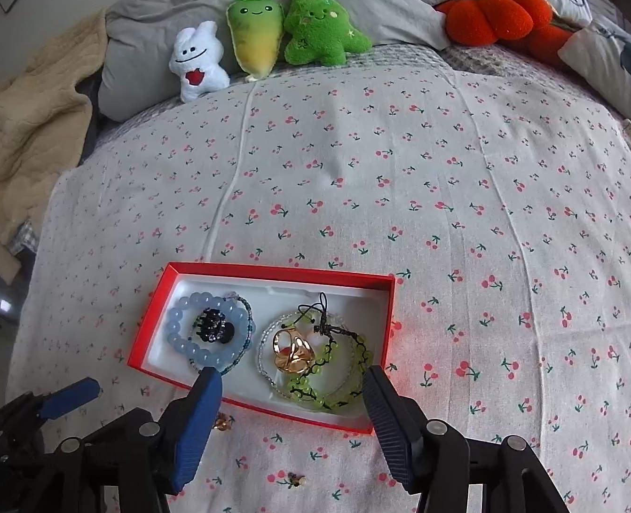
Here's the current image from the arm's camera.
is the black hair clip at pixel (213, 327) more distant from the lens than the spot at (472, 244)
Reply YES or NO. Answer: NO
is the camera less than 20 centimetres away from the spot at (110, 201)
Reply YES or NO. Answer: NO
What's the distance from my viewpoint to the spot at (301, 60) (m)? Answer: 0.47 metres
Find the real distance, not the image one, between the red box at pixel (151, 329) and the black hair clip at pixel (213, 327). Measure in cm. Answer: 6 centimetres
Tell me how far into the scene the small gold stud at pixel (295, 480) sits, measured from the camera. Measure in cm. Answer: 15 centimetres
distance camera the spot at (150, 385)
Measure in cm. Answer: 21 centimetres
